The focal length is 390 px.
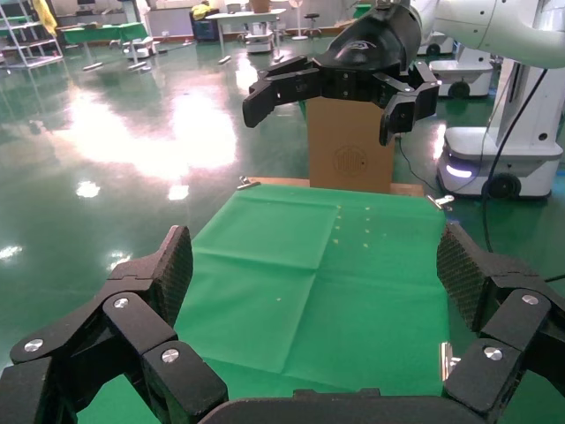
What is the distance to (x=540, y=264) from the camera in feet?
7.035

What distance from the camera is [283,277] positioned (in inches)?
34.05

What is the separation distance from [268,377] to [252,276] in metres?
0.263

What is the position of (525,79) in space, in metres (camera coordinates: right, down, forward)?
(1.488, -0.808, 2.312)

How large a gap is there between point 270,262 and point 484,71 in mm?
5488

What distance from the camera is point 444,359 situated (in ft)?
2.175

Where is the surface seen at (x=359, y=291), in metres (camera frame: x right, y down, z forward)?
(0.167, 0.171, 0.824)

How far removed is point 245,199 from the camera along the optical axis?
3.781ft

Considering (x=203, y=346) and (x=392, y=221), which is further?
(x=392, y=221)

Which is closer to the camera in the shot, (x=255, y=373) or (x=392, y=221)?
(x=255, y=373)

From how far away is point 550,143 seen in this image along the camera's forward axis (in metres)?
2.516

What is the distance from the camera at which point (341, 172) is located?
215.5 centimetres

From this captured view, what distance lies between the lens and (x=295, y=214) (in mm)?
1080

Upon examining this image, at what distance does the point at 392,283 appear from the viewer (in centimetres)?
84.2

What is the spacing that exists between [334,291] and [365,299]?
67mm

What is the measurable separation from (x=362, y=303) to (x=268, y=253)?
26.5 cm

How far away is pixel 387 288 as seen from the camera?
0.828 metres

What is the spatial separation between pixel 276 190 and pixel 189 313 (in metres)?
0.522

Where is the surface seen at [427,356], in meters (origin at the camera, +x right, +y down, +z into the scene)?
(0.260, 0.259, 0.677)

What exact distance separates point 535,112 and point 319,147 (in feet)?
4.887
